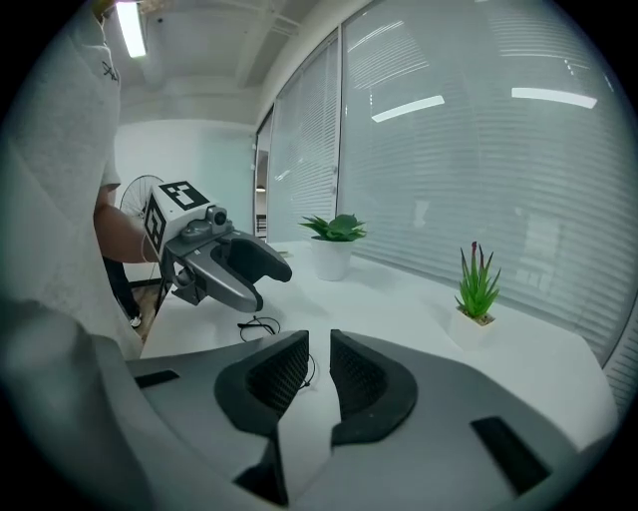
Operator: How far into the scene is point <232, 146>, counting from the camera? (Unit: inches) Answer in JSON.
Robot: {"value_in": 72.2}
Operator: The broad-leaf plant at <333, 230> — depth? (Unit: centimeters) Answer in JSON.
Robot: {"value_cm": 28.4}
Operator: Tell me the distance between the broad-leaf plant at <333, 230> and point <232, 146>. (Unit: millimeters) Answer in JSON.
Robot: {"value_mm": 2652}
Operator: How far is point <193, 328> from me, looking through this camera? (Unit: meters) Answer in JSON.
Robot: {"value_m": 0.169}
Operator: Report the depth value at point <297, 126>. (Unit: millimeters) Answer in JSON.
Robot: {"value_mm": 931}
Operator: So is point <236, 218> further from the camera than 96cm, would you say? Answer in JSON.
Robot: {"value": true}
